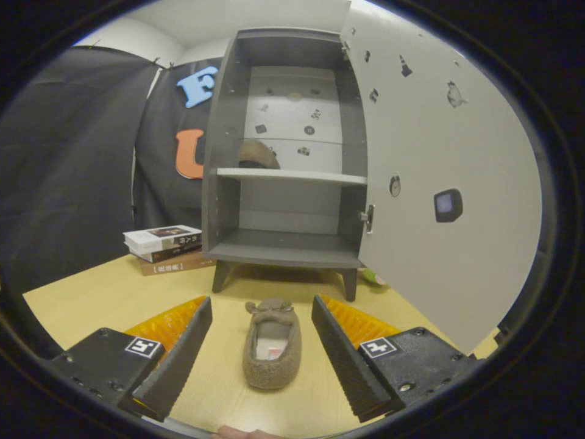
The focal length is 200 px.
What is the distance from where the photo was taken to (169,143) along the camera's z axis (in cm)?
81.2

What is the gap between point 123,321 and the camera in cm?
23.8

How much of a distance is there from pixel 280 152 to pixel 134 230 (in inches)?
35.57

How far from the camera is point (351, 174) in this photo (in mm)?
562

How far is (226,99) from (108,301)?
661 millimetres

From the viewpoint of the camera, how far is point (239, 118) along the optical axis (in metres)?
0.557

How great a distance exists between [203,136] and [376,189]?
82.5 cm

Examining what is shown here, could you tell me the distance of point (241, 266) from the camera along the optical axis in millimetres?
634

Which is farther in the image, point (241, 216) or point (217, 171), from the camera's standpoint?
point (241, 216)

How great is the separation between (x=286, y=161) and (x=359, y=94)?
0.360 metres

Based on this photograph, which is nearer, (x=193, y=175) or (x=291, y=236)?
(x=291, y=236)

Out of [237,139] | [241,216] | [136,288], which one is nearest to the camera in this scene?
[136,288]

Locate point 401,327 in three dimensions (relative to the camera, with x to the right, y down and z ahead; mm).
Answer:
(257, 264, 334)

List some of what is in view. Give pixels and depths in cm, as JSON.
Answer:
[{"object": "grey shoe cabinet", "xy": [230, 152], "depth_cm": 51.2}, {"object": "wooden table", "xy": [109, 299], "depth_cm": 28.8}]

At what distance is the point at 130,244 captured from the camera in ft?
1.542

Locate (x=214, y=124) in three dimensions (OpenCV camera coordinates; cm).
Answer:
(-16.4, -24.8, 37.4)

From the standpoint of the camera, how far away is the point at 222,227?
497 mm

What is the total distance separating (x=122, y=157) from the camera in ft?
2.309
